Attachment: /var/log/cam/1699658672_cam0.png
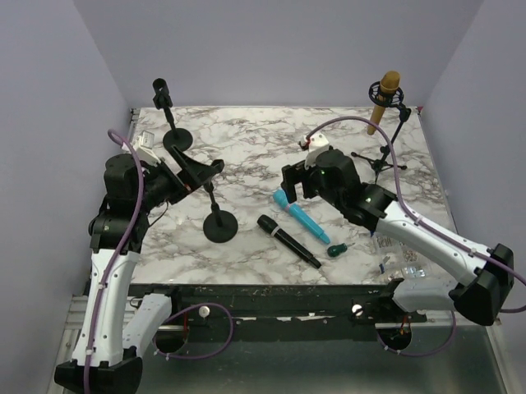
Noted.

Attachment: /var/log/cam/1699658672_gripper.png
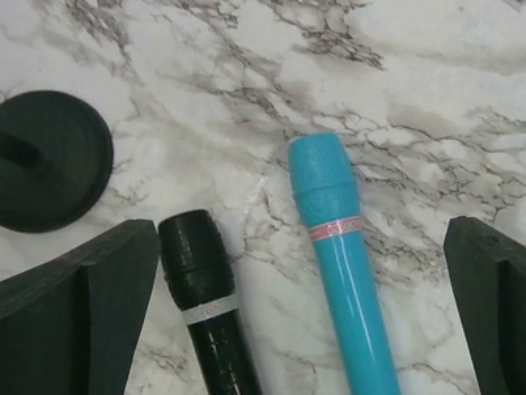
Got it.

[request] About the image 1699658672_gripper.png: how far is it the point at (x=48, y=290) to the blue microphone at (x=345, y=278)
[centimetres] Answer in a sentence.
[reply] The distance is about 25.2 cm.
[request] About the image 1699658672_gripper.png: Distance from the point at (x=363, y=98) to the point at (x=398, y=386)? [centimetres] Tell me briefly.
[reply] Somewhere around 20.5 cm.
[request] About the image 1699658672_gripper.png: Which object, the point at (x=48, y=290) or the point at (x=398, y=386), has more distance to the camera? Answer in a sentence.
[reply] That would be the point at (x=398, y=386).
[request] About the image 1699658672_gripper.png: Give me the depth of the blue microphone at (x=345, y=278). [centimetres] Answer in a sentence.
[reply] I'd say 33.0 cm.
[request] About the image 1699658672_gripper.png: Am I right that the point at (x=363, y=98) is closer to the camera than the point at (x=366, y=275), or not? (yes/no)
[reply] No.
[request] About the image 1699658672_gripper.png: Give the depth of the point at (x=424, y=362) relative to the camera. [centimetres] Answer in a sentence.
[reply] It's 34.8 cm away.
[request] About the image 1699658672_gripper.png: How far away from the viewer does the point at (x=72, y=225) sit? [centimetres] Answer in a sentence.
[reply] It's roughly 40.1 cm from the lens.
